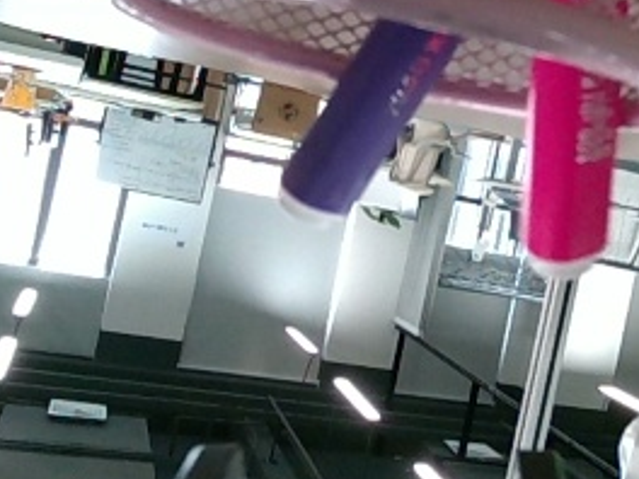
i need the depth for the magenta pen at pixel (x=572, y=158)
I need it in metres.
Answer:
About 0.130 metres.
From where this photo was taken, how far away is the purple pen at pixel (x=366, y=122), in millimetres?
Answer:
Estimated at 124 millimetres.
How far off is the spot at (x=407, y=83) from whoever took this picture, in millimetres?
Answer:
Estimated at 124 millimetres.
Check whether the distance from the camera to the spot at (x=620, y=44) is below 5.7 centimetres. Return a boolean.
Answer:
false
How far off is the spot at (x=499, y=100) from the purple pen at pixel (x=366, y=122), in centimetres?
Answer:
Around 4.7 centimetres.
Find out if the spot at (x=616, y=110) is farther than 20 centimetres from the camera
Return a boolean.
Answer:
false
